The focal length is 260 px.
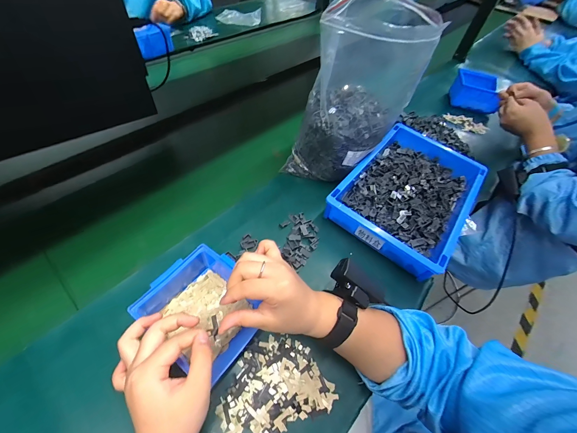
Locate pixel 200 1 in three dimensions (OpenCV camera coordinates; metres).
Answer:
(-0.383, -0.936, 1.115)

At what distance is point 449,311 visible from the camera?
114.3 cm

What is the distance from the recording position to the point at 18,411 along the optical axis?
289 millimetres

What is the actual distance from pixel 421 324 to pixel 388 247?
126 mm

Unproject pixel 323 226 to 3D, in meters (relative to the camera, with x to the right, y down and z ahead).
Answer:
(0.066, 0.020, 0.483)

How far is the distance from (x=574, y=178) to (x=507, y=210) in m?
0.162

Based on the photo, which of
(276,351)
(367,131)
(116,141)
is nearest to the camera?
(276,351)

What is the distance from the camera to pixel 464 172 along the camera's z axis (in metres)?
0.545

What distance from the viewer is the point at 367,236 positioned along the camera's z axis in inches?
17.41

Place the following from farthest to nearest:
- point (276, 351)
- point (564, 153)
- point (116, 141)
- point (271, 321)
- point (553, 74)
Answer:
1. point (553, 74)
2. point (116, 141)
3. point (564, 153)
4. point (276, 351)
5. point (271, 321)

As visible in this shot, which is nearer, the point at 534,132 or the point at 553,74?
the point at 534,132

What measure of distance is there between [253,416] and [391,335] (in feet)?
0.628

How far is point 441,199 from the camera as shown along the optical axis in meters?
0.503

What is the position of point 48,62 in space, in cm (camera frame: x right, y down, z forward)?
(-46.4, -29.8, 49.3)

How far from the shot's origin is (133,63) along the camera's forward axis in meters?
0.549

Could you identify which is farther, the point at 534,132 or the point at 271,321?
the point at 534,132

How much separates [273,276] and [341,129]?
0.944ft

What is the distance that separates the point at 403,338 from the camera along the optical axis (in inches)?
12.18

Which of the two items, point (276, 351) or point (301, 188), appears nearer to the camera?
point (276, 351)

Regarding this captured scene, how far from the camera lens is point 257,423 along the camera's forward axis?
30.4 centimetres

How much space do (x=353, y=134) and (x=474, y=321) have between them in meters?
1.186

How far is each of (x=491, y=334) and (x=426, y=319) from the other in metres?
1.148

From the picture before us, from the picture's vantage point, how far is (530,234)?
1.832 feet
